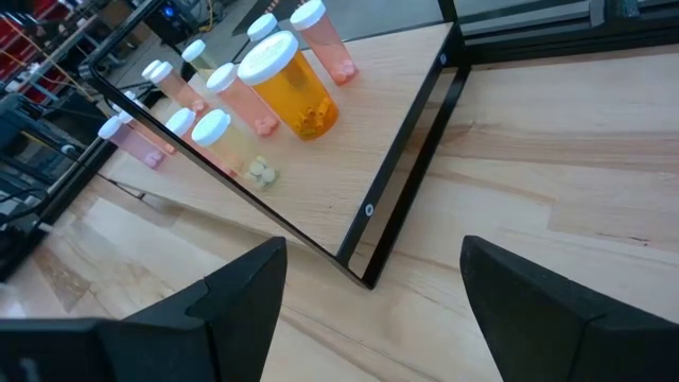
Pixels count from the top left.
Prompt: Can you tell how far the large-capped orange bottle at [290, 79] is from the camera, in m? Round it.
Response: 0.20 m

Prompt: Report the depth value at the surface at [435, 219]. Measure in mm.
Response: 224 mm

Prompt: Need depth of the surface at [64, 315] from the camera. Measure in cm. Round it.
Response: 35 cm

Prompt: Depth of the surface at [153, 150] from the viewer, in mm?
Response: 360 mm

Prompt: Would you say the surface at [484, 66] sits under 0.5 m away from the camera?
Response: yes

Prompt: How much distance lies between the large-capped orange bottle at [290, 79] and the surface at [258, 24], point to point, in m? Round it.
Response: 0.08 m

